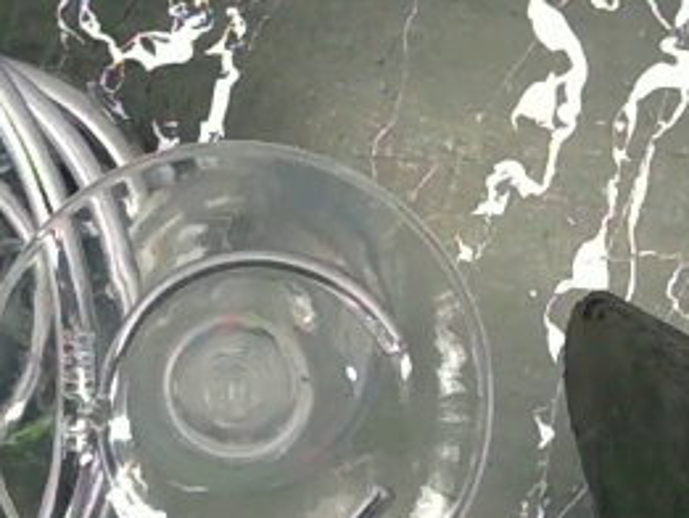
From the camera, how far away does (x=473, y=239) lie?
1.374 ft

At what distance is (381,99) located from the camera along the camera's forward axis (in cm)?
41.2

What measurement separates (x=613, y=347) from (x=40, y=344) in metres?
0.08

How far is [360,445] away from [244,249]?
0.03 metres

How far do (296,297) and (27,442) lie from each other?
0.141 feet

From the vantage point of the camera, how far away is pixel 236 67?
1.339 feet

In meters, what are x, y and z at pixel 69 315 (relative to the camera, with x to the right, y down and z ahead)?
(-0.038, 0.008, 0.158)

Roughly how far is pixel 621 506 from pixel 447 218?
0.946 feet

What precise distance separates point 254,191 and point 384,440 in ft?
0.12

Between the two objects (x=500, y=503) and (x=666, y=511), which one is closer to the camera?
(x=666, y=511)

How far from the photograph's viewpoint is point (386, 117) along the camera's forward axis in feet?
1.35

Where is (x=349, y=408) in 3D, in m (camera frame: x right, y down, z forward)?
(0.000, 0.020, 0.160)

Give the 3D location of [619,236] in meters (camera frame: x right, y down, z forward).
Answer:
(0.098, -0.009, 0.422)

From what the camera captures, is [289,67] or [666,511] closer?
[666,511]

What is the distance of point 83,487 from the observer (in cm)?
15.8

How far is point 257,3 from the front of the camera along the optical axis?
0.41m

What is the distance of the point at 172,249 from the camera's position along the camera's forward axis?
158mm

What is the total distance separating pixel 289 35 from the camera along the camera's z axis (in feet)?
1.34

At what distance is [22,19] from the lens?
0.40 meters

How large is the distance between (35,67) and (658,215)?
0.23 metres
